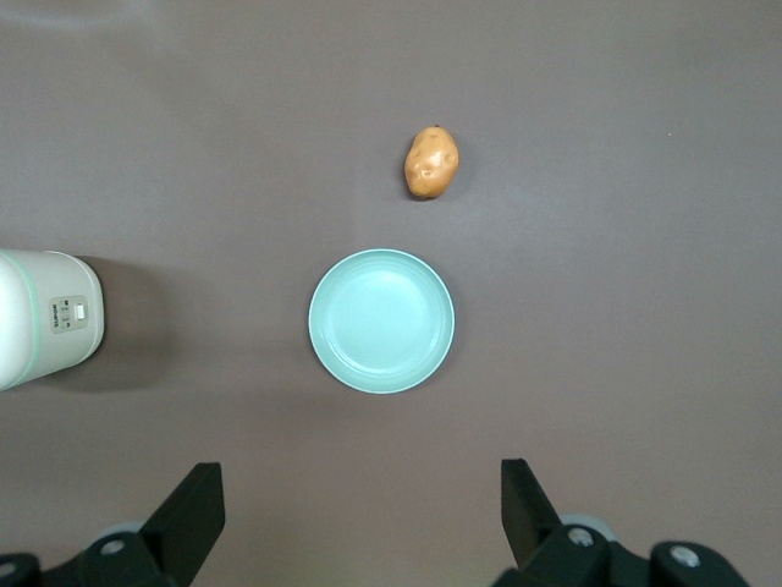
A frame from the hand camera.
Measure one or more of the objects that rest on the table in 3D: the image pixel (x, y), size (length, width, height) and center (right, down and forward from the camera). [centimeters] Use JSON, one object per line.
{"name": "turquoise plate", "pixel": [381, 321], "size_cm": [19.3, 19.2, 2.0], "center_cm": [-1.3, 3.9, 65.4]}

